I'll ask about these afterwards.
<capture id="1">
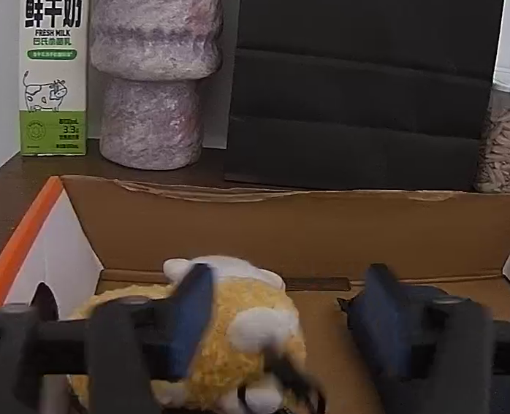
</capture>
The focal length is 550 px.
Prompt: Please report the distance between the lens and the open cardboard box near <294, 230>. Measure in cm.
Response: 34.7 cm

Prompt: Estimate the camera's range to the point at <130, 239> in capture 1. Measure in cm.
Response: 33.9 cm

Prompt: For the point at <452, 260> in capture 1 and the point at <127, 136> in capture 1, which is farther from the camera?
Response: the point at <127, 136> in capture 1

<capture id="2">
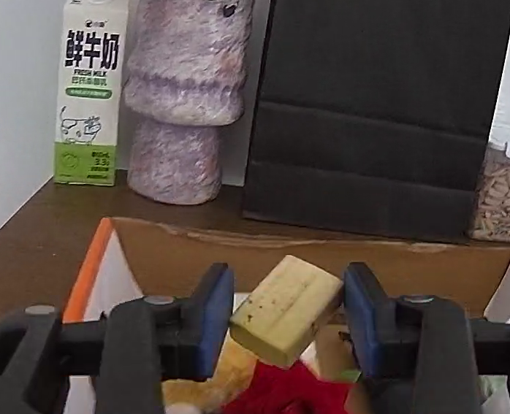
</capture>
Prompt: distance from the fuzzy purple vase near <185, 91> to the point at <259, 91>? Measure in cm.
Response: 7.9 cm

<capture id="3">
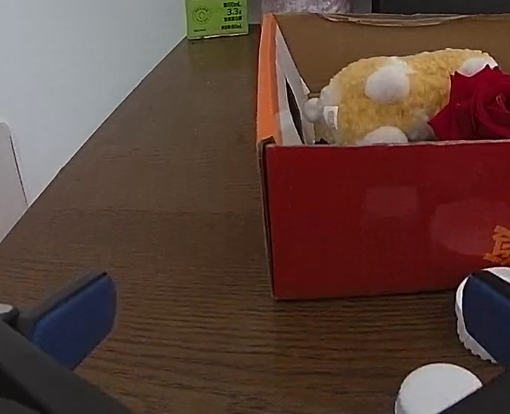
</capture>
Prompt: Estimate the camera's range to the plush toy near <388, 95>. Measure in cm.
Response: 25.2 cm

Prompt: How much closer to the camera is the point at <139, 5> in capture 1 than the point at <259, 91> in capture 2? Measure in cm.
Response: 10.5 cm

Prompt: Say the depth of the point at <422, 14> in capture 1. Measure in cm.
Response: 47.2 cm

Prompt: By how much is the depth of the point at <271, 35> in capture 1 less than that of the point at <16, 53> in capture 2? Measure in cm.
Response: 16.4 cm

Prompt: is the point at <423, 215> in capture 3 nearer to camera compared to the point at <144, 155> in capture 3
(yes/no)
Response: yes

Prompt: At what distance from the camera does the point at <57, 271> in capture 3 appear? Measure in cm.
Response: 24.9 cm

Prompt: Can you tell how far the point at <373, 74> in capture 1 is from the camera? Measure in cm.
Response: 49.6 cm

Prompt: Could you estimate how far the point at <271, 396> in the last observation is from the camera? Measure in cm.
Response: 18.3 cm

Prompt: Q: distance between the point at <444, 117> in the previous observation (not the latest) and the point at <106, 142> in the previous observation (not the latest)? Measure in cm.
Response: 37.1 cm

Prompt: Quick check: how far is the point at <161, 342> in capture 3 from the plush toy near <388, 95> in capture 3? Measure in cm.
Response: 15.3 cm

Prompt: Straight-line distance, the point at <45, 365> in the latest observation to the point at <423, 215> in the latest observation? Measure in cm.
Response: 15.1 cm

